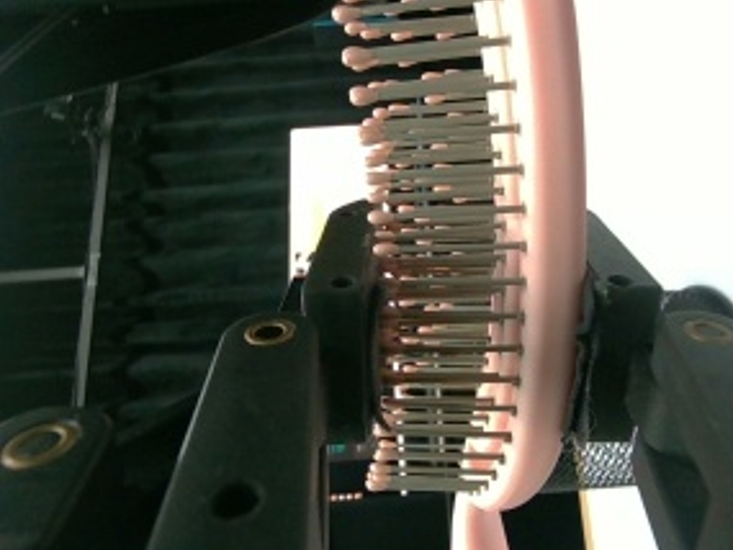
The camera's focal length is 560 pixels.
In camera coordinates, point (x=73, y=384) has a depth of 91.5 in.
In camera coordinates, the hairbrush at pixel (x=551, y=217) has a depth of 3.0 in.
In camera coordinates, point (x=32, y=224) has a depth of 103.2 in.
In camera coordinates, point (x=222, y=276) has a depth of 92.0 in.
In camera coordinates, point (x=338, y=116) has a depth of 96.5 in.
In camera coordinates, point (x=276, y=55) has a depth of 104.3 in.
